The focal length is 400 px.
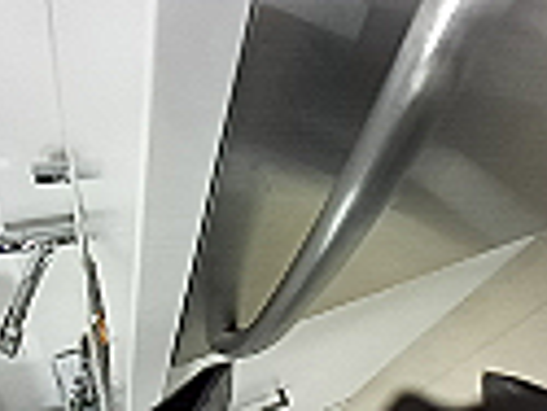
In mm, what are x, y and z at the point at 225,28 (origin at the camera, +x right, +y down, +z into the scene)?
(-18, -69, 154)

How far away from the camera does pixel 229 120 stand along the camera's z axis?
18.8 centimetres

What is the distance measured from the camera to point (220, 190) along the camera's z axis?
0.221 m

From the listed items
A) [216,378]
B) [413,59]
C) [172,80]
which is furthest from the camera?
[172,80]

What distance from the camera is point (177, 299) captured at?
0.285 m

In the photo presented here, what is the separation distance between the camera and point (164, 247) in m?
0.234

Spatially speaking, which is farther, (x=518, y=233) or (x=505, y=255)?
(x=505, y=255)

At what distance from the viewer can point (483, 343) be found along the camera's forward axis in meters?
1.000

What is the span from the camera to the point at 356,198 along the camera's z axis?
6.51 inches

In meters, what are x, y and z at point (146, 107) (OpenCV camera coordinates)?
(-0.053, -0.042, 0.170)

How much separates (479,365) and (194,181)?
1.097 m

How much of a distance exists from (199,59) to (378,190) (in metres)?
0.089

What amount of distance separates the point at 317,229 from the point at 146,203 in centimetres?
8.9

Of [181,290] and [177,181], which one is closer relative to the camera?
[177,181]

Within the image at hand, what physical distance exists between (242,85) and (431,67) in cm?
8.1

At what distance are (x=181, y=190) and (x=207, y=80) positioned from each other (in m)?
0.064

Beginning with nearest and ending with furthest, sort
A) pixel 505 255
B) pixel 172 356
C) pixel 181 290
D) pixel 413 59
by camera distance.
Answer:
1. pixel 413 59
2. pixel 181 290
3. pixel 172 356
4. pixel 505 255

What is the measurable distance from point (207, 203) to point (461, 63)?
145 millimetres

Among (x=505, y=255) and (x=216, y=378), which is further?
(x=505, y=255)

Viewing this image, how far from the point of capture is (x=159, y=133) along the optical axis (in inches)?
6.92

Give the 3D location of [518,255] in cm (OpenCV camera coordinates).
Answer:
(56.6, 11.7, 88.2)

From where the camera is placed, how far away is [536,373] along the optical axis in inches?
34.88

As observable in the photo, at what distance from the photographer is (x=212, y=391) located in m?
0.101
